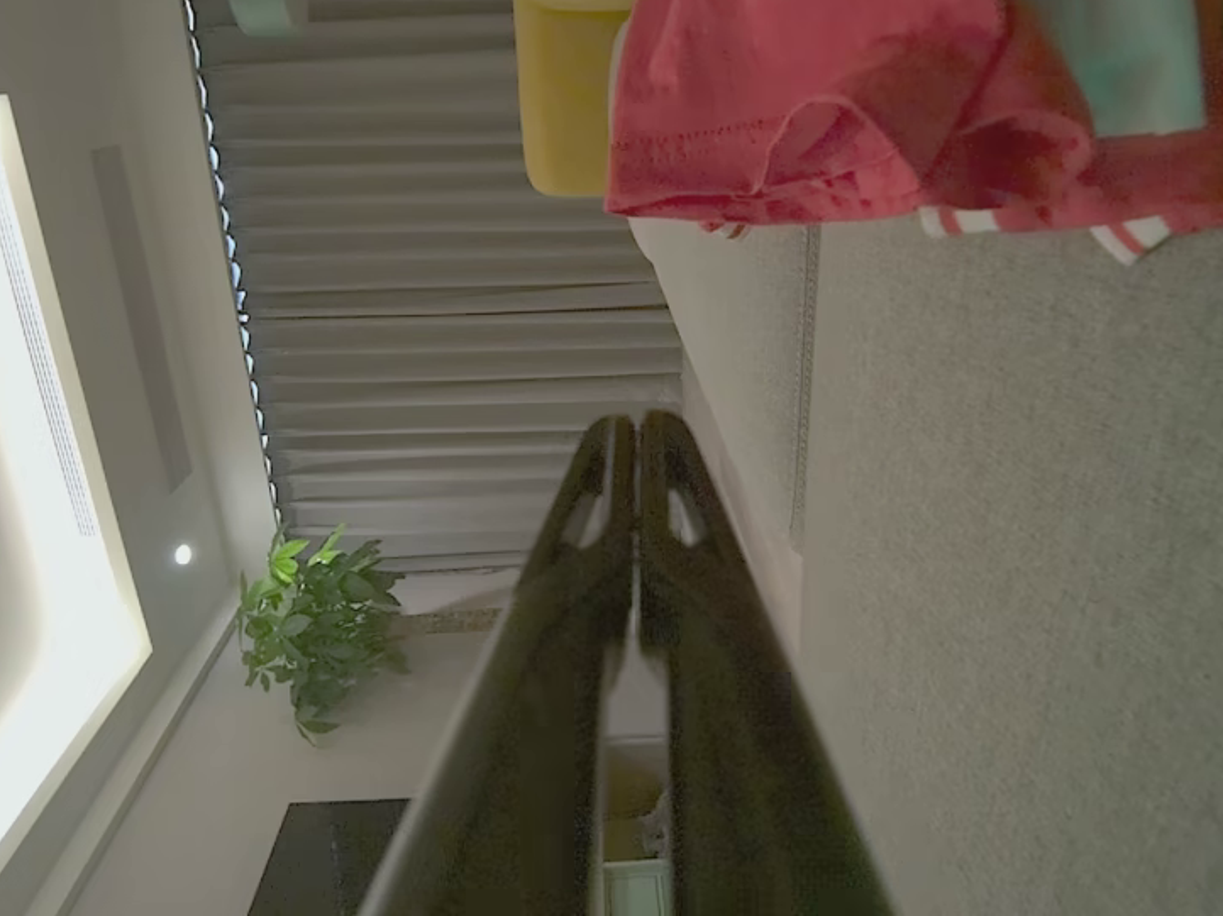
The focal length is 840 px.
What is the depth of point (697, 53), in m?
0.191
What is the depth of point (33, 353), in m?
2.713
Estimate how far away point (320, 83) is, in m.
3.468
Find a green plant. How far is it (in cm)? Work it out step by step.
Location: (317, 627)
Opposite edges: (312, 543), (331, 728)
Span in the image = √((331 - 312)² + (728 - 543)²) = 186 px
Physical span ≈ 76.1 cm
Depth = focal length · physical span / span in the image = 840 · 76.1 / 186 = 343.7 cm
